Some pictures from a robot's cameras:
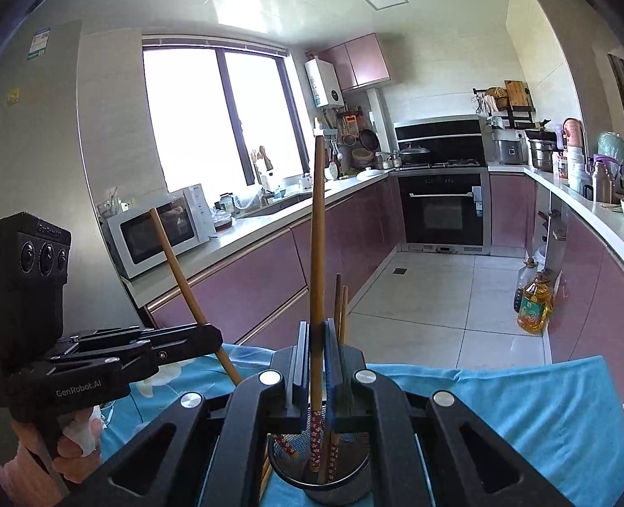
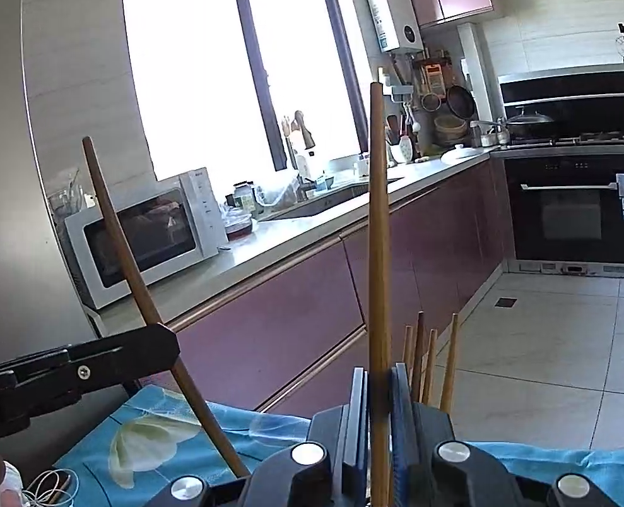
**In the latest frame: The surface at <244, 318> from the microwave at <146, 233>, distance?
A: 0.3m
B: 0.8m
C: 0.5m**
A

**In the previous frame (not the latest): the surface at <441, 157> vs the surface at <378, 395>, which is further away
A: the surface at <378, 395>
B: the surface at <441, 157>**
B

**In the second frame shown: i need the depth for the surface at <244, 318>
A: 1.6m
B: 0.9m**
B

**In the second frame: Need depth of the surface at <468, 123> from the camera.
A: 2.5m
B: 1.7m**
A

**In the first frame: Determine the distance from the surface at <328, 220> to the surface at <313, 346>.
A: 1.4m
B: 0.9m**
A

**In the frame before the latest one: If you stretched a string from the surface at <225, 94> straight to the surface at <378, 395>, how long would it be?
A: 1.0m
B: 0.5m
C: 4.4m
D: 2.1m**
D

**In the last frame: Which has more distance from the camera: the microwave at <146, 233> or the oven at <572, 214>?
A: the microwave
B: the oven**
B

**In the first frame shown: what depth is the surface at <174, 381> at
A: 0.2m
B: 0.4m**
B

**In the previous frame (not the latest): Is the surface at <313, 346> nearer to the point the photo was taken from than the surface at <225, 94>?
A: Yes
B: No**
A

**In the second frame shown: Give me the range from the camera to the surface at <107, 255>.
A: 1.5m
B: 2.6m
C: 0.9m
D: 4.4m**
C

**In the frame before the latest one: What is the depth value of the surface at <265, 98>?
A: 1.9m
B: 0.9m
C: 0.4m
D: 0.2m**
A

